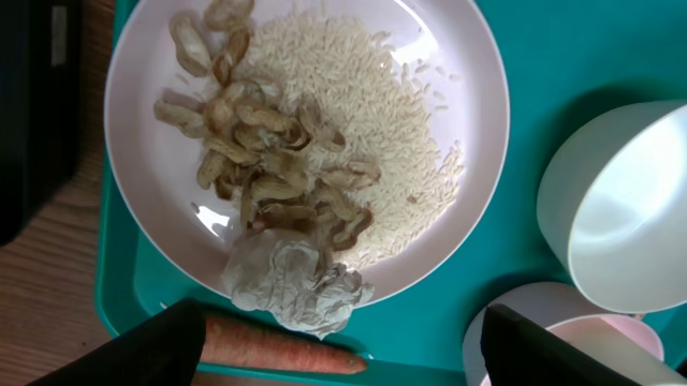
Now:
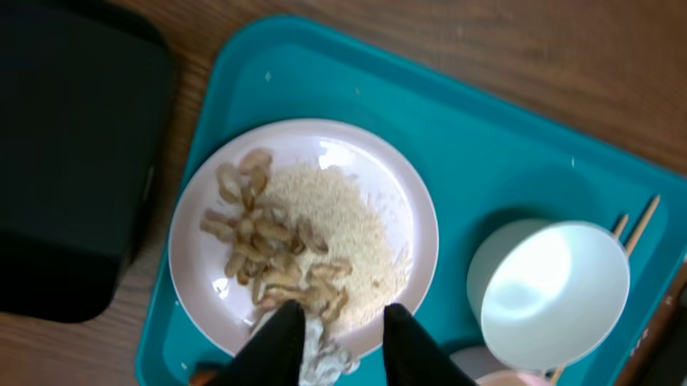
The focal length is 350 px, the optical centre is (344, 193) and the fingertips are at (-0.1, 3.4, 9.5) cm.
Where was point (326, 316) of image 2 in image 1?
[339, 242]
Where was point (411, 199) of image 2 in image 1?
[468, 76]
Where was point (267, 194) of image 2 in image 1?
[251, 62]
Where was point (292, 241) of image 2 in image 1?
[291, 131]
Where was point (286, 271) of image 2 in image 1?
[284, 178]
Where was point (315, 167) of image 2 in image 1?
[322, 18]
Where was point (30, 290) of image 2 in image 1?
out of view
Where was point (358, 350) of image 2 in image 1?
[387, 287]
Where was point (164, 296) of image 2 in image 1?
[119, 217]
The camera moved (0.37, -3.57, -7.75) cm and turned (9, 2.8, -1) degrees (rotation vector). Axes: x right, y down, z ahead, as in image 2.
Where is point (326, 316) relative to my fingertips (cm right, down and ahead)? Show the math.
Match in image 1: (339, 242)
Lens distortion: small
Corrected for the turn = (339, 242) rotated by (-9, -2.8, 1) degrees = (320, 300)
Shift in y = 300 - 316 = -16 px
Pixels from centre = 300 - 193 = 107 px
Depth = (focal length * move down - pixels from centre * move ahead) / shift = (350 * (-3.57) - 107 * (-7.75)) / (-16) = (-1249.5 - (-829.25)) / (-16) = -420.25 / (-16) = 26.3 cm
Right of the camera = (x - centre x) * depth / focal length = (326 - 344) * 26.3 / 350 = -1.4 cm
Down from the camera = (y - centre y) * depth / focal length = (316 - 193) * 26.3 / 350 = 9.2 cm
From the fingertips = (right, down, depth) - fingertips = (-1.4, 9.2, 26.3) - (-0.1, 3.4, 9.5) = (-1.3, 5.8, 16.8) cm
Between the fingers? no
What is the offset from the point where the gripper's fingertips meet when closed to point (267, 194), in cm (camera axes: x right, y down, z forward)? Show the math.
Match in image 1: (251, 62)
Lens distortion: small
Corrected for the turn = (251, 62) rotated by (-9, -2.8, 1) degrees = (239, 119)
Shift in y = 119 - 194 = -75 px
Pixels from centre = 119 - 193 = -74 px
Depth = (focal length * move down - pixels from centre * move ahead) / shift = (350 * (-3.57) - (-74) * (-7.75)) / (-75) = (-1249.5 - 573.5) / (-75) = -1823 / (-75) = 24.3 cm
Right of the camera = (x - centre x) * depth / focal length = (267 - 344) * 24.3 / 350 = -5.3 cm
Down from the camera = (y - centre y) * depth / focal length = (194 - 193) * 24.3 / 350 = 0.1 cm
From the fingertips = (right, down, depth) - fingertips = (-5.3, 0.1, 24.3) - (-0.1, 3.4, 9.5) = (-5.2, -3.3, 14.8) cm
Between the fingers? no
